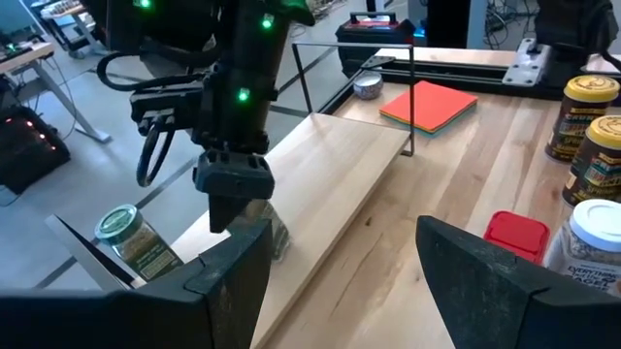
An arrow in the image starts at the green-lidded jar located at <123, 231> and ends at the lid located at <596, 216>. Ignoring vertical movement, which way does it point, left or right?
Right
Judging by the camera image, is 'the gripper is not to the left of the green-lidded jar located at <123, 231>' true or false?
True
